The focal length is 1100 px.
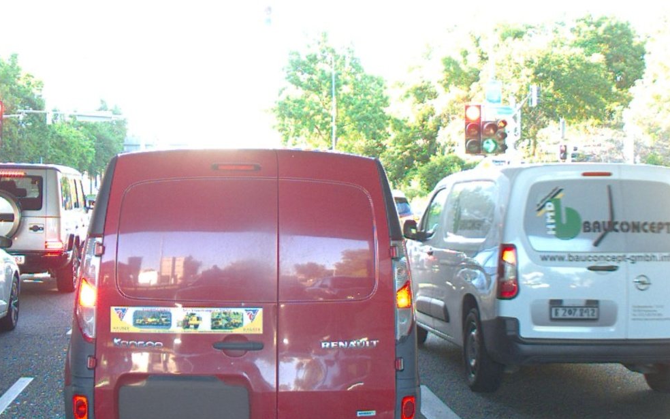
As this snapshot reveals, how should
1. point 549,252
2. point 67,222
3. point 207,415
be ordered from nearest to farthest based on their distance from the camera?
point 207,415
point 549,252
point 67,222

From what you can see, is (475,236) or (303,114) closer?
(475,236)

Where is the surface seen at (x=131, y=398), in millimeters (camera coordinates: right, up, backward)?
(-918, -816, -4913)

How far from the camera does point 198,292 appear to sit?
5.01 meters

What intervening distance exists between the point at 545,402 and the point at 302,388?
4124mm

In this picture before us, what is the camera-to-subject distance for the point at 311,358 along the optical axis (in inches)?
201

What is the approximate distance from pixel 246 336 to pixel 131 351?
1.76 feet

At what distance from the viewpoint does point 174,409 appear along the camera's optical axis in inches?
196

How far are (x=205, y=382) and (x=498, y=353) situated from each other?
165 inches

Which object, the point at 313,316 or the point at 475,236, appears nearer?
the point at 313,316

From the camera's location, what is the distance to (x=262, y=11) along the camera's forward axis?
85.6 ft

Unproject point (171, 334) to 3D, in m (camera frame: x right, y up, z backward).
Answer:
(-0.74, -0.55, -4.98)

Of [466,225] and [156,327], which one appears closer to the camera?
[156,327]

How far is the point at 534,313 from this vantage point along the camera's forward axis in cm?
837

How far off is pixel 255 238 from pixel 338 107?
229 feet

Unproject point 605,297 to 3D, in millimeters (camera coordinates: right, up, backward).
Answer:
(2001, -621, -8349)

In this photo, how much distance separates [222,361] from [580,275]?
161 inches

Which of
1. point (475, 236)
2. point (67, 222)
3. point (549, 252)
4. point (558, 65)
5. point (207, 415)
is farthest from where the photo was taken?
point (558, 65)

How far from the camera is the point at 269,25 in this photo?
26.2 meters

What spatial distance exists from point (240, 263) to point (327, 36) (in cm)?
7199

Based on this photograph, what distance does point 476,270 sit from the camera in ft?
30.4

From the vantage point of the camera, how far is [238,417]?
5025mm

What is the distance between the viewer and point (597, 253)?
8399 millimetres
